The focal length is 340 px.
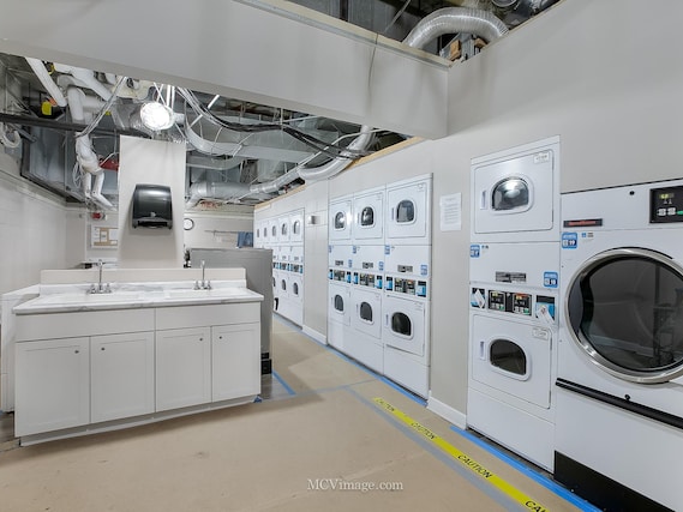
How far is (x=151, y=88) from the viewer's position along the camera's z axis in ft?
11.7

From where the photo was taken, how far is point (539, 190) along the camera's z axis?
7.19 ft

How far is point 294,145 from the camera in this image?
4.86 metres

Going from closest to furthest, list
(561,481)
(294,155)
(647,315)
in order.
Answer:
1. (647,315)
2. (561,481)
3. (294,155)

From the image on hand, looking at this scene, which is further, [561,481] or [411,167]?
[411,167]

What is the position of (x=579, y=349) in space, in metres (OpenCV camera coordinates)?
(1.39, 0.54, 1.94)

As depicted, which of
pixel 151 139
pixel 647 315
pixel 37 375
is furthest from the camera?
pixel 151 139

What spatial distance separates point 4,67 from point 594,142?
6842mm

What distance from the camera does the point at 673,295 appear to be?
1.59 metres

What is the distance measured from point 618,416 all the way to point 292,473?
191 centimetres

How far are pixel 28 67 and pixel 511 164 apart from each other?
6.28 metres

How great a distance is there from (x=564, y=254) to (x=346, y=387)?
2.44 metres

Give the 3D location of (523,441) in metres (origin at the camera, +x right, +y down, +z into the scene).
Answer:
(1.24, 1.26, 2.27)

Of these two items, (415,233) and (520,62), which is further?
(415,233)

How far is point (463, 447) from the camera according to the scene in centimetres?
247

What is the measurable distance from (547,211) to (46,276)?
13.3ft

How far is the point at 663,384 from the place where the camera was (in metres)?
1.59

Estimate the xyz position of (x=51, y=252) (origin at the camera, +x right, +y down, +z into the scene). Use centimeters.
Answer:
(-659, -8, 812)

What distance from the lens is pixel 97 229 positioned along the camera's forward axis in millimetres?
9512

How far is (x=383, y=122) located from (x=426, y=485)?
2558 mm

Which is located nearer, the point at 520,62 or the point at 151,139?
the point at 520,62

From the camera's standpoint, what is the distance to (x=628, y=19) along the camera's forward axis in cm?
178

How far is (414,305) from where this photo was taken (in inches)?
130
